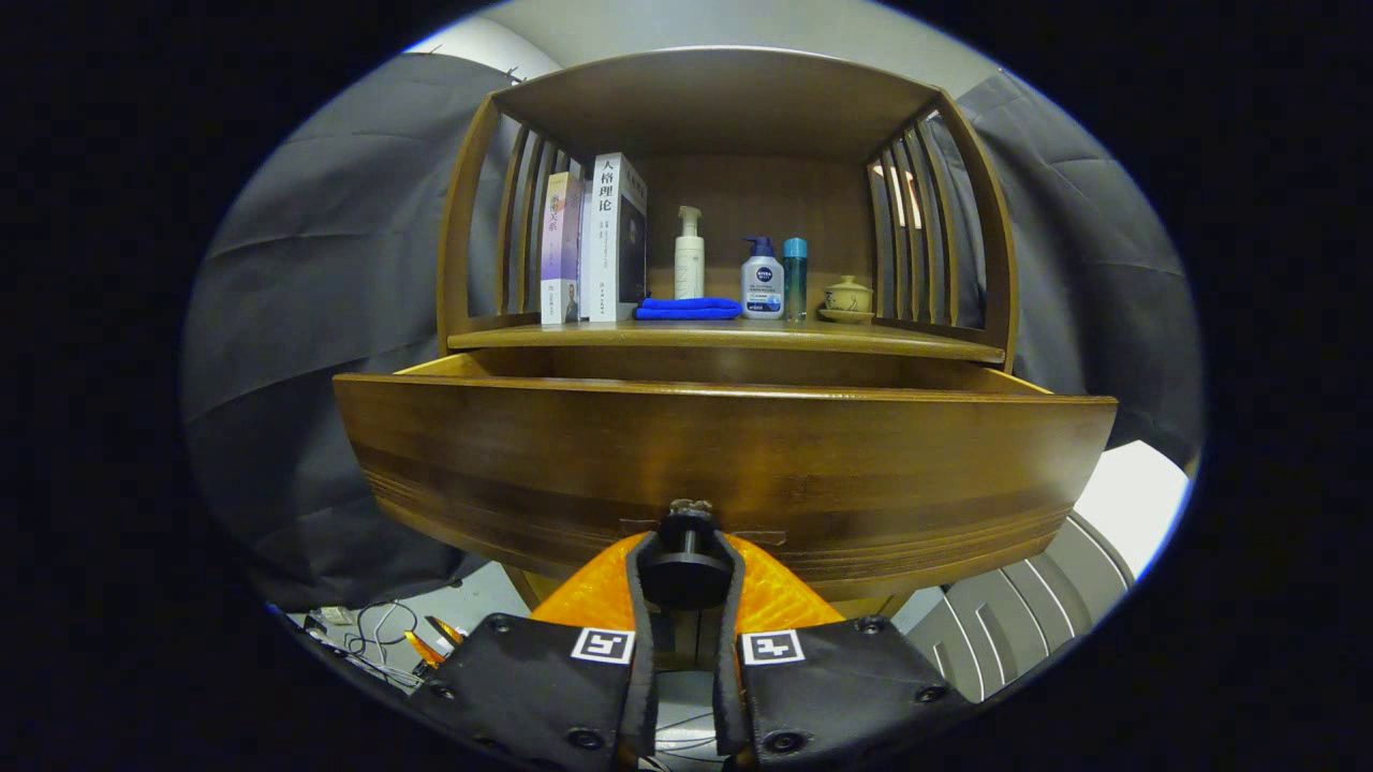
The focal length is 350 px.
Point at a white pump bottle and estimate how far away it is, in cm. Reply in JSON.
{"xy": [690, 254], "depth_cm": 46.2}
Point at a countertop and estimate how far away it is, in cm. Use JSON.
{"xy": [923, 340], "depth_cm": 24.6}
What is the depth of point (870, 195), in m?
0.46
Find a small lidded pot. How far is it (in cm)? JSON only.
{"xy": [846, 297], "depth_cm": 45.7}
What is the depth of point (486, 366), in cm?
32.0
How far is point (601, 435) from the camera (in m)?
0.14
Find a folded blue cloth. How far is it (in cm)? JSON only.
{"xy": [688, 310], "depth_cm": 43.0}
